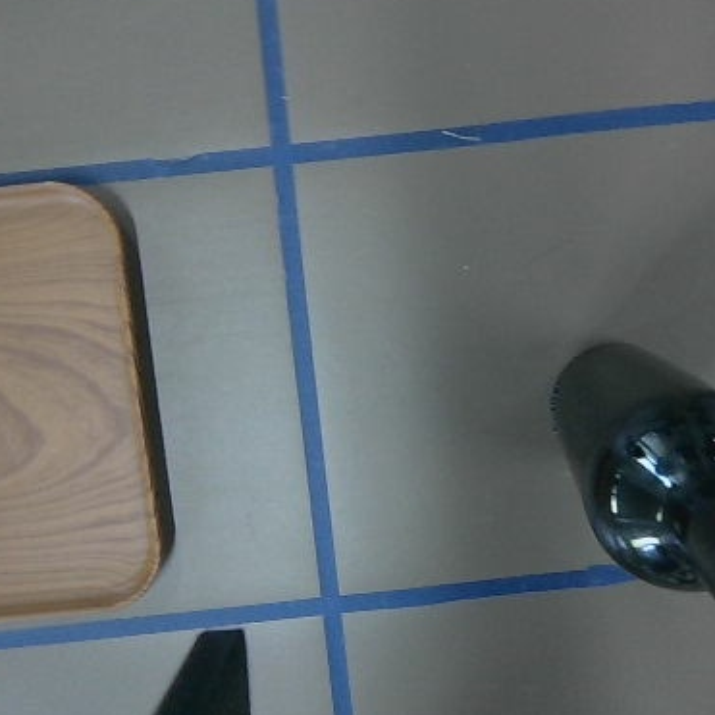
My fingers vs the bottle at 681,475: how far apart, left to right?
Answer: right 6.6cm
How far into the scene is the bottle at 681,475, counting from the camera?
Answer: 29.9cm
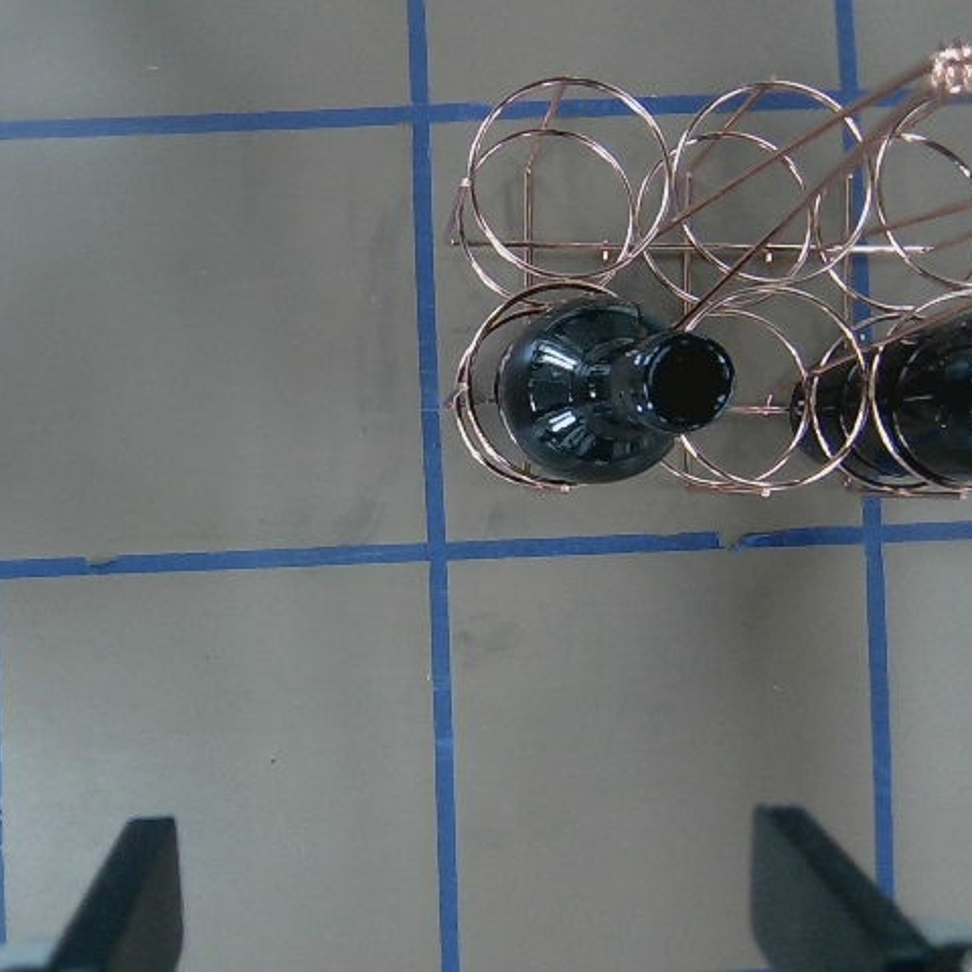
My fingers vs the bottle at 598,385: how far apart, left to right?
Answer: right 5.8cm
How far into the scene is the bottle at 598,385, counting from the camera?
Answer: 31.4cm
